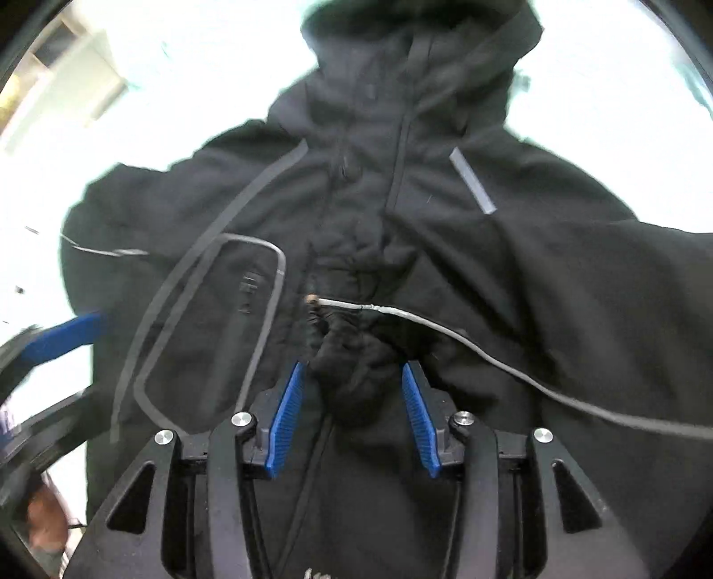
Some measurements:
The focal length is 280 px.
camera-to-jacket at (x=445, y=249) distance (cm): 16.8
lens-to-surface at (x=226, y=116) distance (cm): 30.2
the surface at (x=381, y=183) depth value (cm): 19.9
